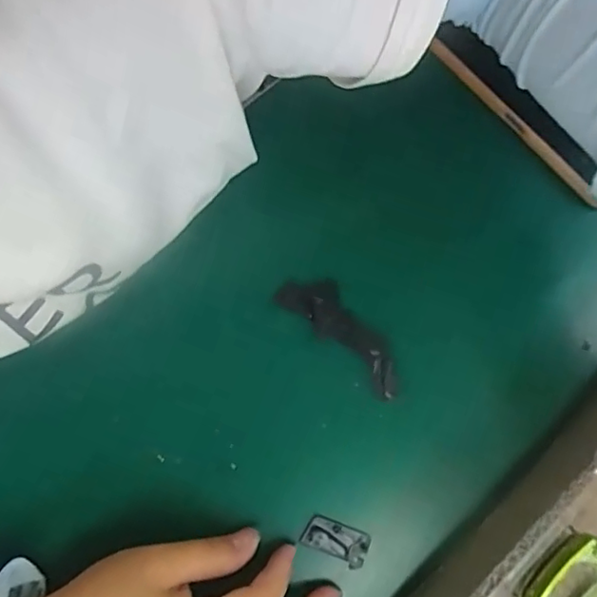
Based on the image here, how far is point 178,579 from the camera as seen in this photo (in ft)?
0.897

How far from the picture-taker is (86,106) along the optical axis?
0.212 meters

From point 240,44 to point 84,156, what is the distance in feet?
0.241

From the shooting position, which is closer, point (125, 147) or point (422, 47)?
point (125, 147)

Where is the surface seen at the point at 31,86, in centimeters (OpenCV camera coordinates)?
(-9.0, -7.2, 19.9)

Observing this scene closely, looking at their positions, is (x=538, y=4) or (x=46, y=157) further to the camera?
(x=538, y=4)

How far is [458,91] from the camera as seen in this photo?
362mm

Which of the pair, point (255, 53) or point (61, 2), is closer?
point (61, 2)

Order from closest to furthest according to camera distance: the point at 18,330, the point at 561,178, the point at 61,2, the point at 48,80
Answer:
the point at 61,2 < the point at 48,80 < the point at 18,330 < the point at 561,178

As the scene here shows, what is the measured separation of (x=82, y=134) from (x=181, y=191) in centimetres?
6.2

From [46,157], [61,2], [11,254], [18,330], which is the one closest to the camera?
[61,2]

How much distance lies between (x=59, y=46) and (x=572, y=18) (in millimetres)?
212

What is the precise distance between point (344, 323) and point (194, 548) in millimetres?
141

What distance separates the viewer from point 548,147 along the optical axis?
34.9 centimetres

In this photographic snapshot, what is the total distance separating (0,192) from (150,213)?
64mm

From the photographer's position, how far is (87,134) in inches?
8.72

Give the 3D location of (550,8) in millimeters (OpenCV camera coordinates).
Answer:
(113, -130, 266)

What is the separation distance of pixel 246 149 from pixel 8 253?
123 mm

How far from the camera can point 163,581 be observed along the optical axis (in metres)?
0.270

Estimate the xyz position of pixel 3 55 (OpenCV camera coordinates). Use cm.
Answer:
(-9.4, -7.7, 18.8)

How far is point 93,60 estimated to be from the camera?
19.8cm

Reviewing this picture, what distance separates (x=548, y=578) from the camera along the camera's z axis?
26.6 cm

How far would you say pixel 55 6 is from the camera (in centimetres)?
17.9
